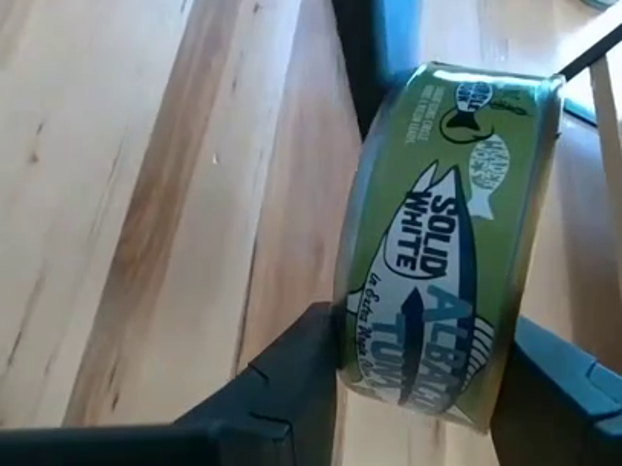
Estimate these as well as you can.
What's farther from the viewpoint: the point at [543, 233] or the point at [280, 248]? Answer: It's the point at [543, 233].
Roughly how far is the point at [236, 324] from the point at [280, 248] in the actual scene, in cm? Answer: Looks like 3.4 centimeters.
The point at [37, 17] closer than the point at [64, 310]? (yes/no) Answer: No
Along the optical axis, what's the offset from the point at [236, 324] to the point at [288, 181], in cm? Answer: 2.8 centimeters farther.
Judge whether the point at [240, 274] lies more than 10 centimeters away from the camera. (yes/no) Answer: Yes
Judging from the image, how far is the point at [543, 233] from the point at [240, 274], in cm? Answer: I'd say 16.4 centimeters.
